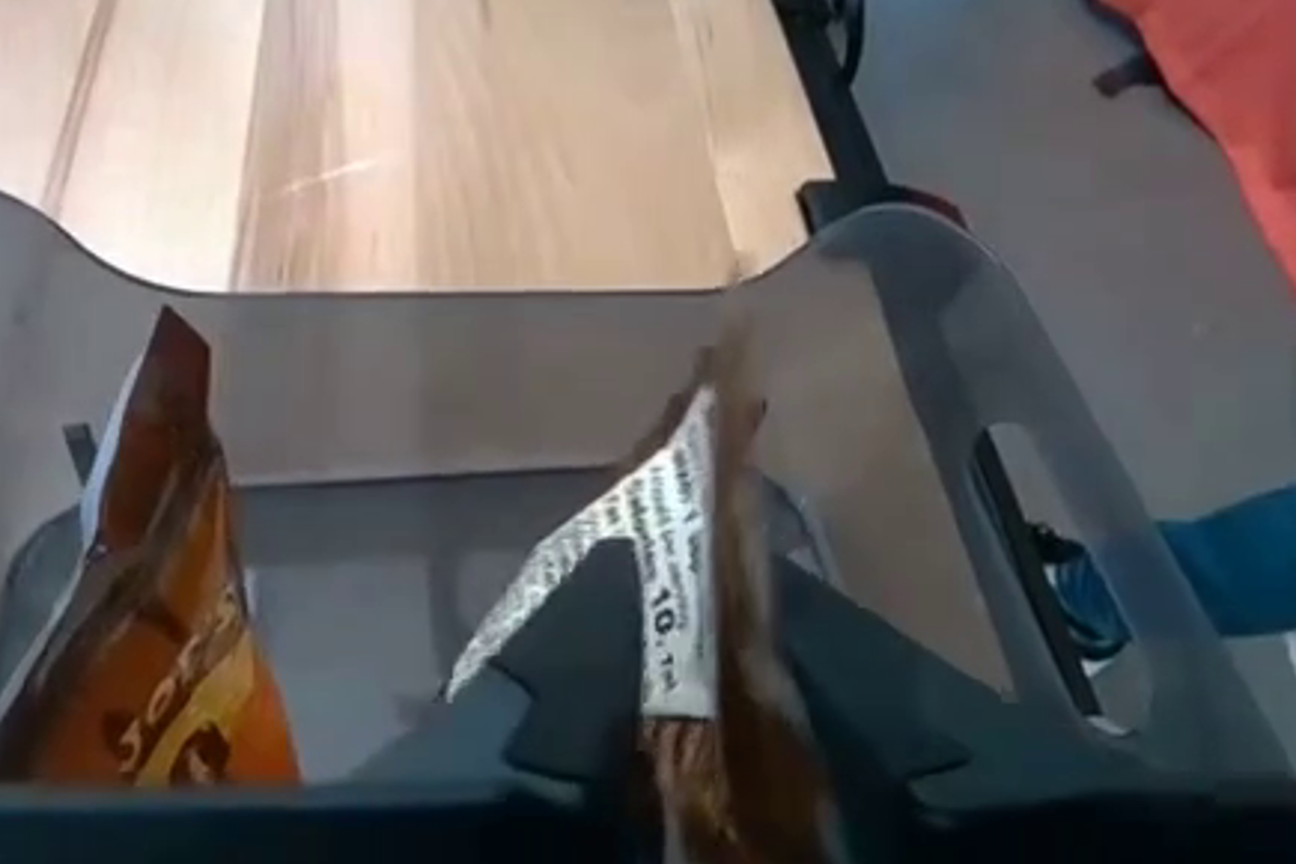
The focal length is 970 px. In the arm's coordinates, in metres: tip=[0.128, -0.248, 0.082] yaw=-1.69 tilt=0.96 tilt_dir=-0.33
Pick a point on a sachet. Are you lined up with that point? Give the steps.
Sachet: at (668, 618)
Going straight down, the gripper lands at: (669, 583)
Offset right in the image ≈ -0.007 m
Offset up in the image ≈ -0.011 m
Image right, in the arm's axes = (cos(yaw), sin(yaw)) = (cos(-1.69), sin(-1.69)) = (-0.119, -0.993)
Image up, in the arm's axes = (-sin(yaw), cos(yaw)) = (0.993, -0.119)
Move = offset right · image right + offset up · image up = -0.007 · (-0.119, -0.993) + (-0.011) · (0.993, -0.119) = (-0.010, 0.008) m
New position = tip + move = (0.128, -0.248) + (-0.010, 0.008) = (0.118, -0.240) m
Length of the move = √((-0.010)² + 0.008²) = 0.013 m
Lined up (within 0.02 m)? 0.013 < 0.02, so yes
